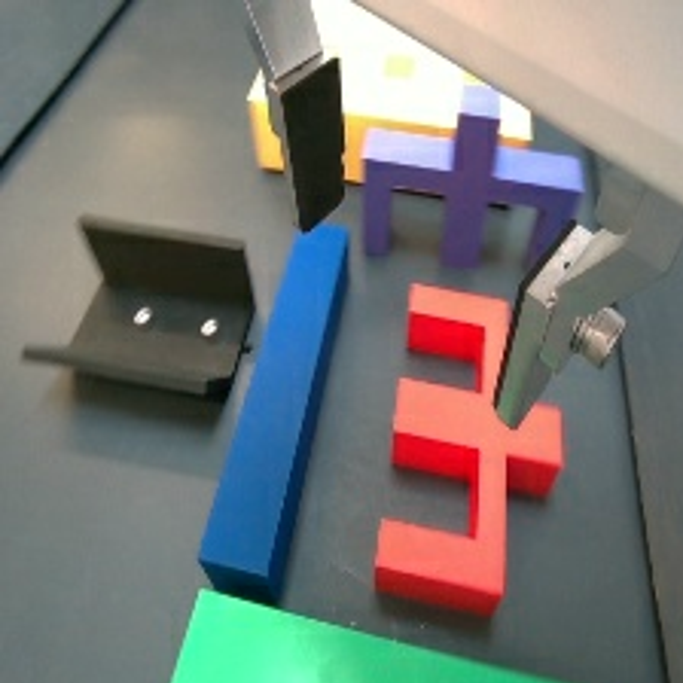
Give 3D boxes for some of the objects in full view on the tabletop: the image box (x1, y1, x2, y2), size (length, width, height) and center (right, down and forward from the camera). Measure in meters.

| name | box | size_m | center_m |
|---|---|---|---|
| red block | [375, 287, 564, 616] | [0.156, 0.099, 0.031] | [0.083, 0.054, 0.291] |
| black metal bracket | [24, 216, 256, 396] | [0.120, 0.086, 0.048] | [-0.131, -0.001, 0.338] |

